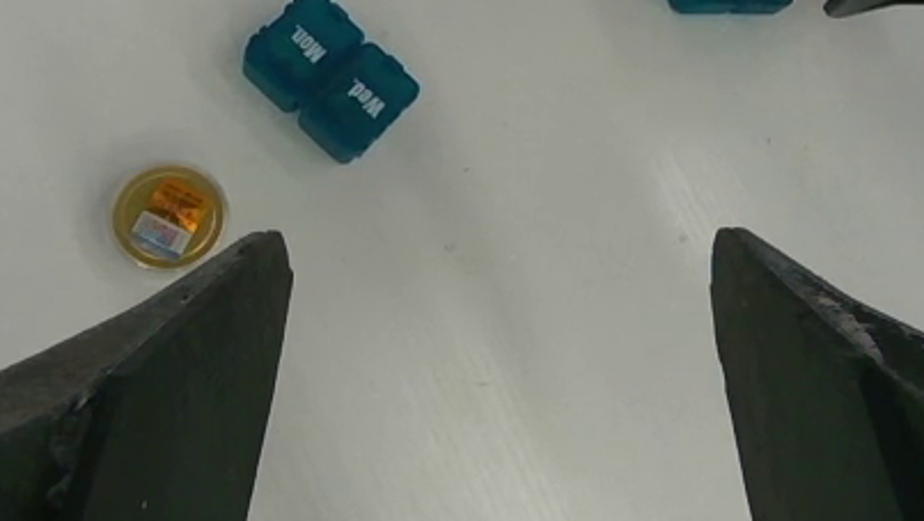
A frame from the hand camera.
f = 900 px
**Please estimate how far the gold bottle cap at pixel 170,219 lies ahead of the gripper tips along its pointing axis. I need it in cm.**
Roughly 8.9 cm ahead of the tips.

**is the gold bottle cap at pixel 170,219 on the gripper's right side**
No

